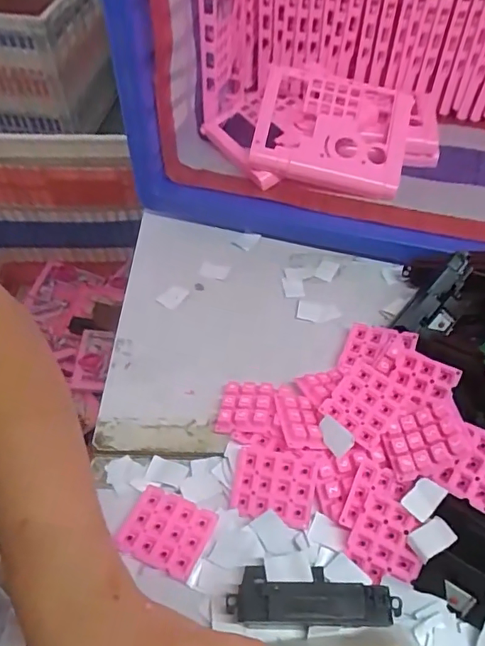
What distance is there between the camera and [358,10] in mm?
640

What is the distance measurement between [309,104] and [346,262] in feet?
0.63

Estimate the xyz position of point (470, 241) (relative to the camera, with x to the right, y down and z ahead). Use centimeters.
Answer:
(23.1, -8.1, 50.4)

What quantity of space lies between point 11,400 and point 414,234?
1.312 feet

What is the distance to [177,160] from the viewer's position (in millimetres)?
572

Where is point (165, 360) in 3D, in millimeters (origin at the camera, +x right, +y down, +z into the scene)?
(-69, 36, 448)

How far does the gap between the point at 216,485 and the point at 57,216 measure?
3.586ft

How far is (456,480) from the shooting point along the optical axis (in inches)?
12.91

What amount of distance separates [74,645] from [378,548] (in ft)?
0.66

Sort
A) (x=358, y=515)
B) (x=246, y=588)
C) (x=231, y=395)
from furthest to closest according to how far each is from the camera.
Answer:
(x=231, y=395)
(x=358, y=515)
(x=246, y=588)

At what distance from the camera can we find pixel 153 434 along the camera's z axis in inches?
15.26

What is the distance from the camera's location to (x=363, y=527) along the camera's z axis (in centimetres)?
33.0

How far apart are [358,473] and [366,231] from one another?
26.9 centimetres

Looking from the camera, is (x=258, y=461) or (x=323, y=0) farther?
(x=323, y=0)

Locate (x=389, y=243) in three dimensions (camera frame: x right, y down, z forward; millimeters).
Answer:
(151, -79, 513)

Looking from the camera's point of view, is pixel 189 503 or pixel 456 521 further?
pixel 189 503

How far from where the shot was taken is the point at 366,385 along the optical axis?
15.05 inches

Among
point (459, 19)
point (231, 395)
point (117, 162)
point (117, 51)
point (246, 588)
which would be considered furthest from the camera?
point (117, 162)

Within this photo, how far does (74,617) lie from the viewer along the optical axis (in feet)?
0.77

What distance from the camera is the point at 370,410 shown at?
1.222 ft

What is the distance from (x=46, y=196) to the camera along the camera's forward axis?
1250 mm

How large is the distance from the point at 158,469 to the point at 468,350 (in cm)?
26.6

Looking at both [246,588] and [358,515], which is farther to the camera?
[358,515]
